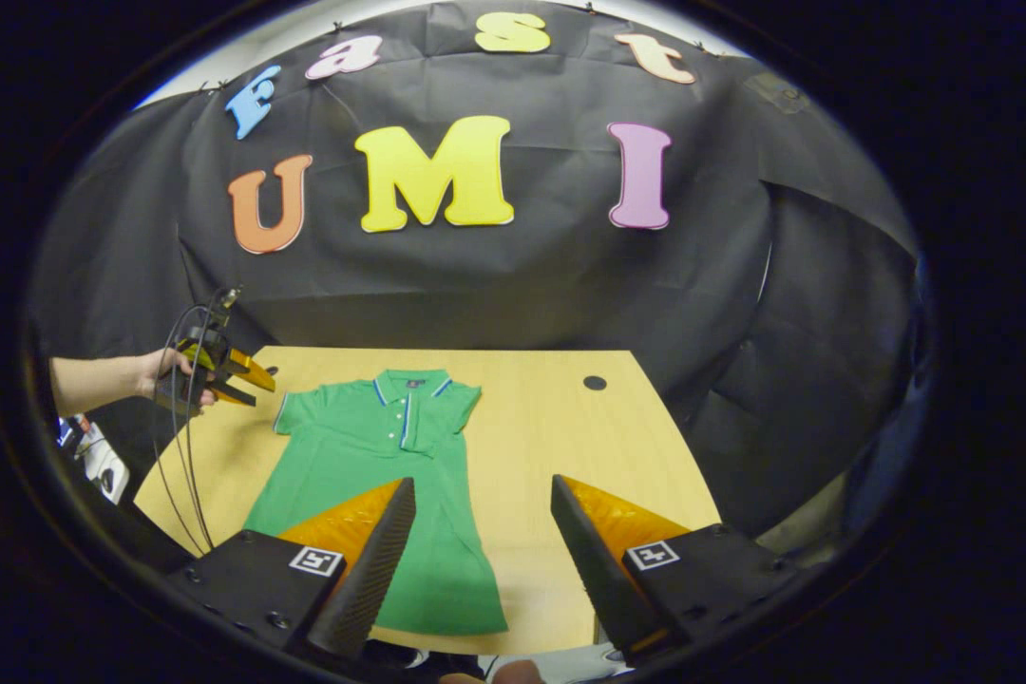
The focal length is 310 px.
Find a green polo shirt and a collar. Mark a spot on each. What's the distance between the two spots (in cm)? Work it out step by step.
Green polo shirt: at (374, 428), depth ~ 53.8 cm
Collar: at (390, 381), depth ~ 66.8 cm
Gap in the image plane ~ 8.9 cm
Depth gap = 66.8 - 53.8 = 13.0 cm
Total distance = sqrt(gap in the image plane**2 + depth gap**2) = sqrt(8.9**2 + 13.0**2) = 15.8 cm
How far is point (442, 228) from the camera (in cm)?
61.8
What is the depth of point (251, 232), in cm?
61.6
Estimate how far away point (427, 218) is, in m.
0.607
